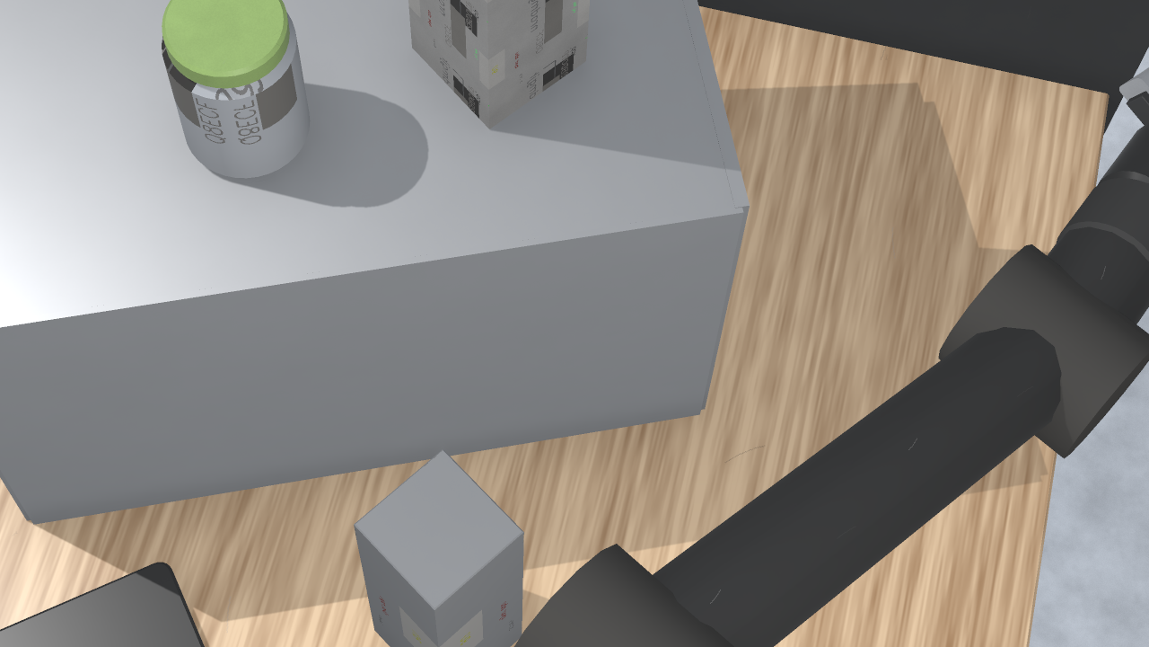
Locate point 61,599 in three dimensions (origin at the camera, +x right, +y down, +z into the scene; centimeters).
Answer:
(-33.5, 18.0, 134.8)

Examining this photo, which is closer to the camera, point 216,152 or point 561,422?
point 216,152

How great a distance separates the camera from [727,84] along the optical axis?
153.2 centimetres

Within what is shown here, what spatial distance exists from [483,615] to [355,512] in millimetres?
182

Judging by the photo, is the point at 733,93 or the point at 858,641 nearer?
the point at 858,641

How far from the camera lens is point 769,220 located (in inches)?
58.44

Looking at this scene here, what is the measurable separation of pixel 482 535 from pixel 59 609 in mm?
336

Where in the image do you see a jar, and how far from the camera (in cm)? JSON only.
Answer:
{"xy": [236, 83], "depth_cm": 106.5}

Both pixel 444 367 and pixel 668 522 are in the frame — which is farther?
pixel 668 522

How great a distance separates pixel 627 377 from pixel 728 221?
20.4 centimetres

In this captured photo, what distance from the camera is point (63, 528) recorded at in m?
1.369

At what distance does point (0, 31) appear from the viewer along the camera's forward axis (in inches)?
46.92

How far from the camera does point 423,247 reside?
114.0 cm

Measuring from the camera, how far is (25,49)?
3.893 feet

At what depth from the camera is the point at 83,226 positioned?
3.737ft

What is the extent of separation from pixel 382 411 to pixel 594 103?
0.848 feet

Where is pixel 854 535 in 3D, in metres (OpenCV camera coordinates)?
(0.134, 0.101, 0.988)

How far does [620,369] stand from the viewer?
4.337ft
